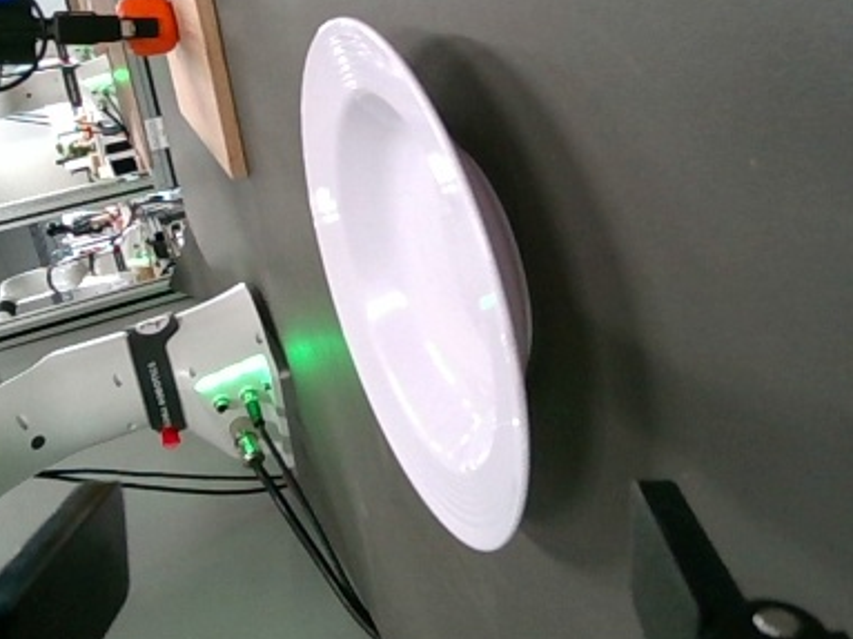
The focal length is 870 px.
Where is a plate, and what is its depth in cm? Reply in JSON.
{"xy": [413, 315], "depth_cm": 40.2}
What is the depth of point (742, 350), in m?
0.209
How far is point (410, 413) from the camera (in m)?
0.400
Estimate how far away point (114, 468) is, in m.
1.047
